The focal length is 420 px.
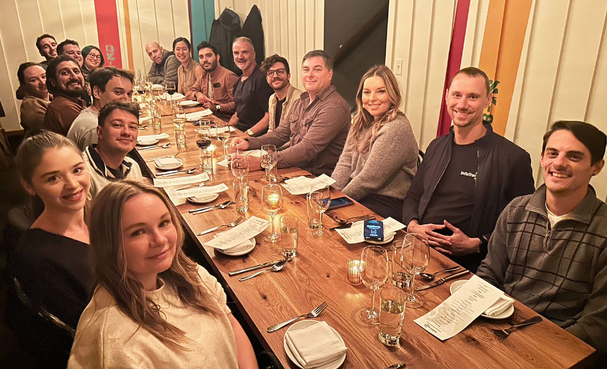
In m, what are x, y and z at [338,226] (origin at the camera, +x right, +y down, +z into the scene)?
(0.16, 0.19, 1.89)

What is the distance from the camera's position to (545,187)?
5.38 ft

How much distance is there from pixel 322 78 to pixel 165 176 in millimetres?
1364

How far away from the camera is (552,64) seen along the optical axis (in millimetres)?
2645

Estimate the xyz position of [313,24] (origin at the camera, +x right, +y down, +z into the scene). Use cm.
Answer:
(11, -186, 492)

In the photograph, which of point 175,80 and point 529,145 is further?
point 175,80

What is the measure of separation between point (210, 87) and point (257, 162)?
119 inches

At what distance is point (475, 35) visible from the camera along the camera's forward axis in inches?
121

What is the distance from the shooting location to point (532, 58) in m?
2.76

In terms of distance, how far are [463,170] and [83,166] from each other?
1774 millimetres

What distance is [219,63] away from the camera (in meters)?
5.97

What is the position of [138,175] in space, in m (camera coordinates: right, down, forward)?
(-0.95, -0.05, 2.44)

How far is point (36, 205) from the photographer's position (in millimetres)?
1599

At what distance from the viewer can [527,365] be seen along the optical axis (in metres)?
1.14

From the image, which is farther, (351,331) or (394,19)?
(394,19)

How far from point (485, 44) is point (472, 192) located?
142 centimetres

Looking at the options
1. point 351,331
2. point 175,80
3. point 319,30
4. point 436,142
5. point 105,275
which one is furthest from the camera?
point 175,80

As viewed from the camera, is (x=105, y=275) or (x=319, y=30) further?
(x=319, y=30)

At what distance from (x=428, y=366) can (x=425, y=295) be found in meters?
0.32

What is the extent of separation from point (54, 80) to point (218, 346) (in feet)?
10.2

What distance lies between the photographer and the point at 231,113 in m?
5.16

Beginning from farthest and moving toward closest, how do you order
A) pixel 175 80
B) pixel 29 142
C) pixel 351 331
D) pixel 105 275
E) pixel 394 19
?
pixel 175 80
pixel 394 19
pixel 29 142
pixel 351 331
pixel 105 275

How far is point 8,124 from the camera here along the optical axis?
6.39 m
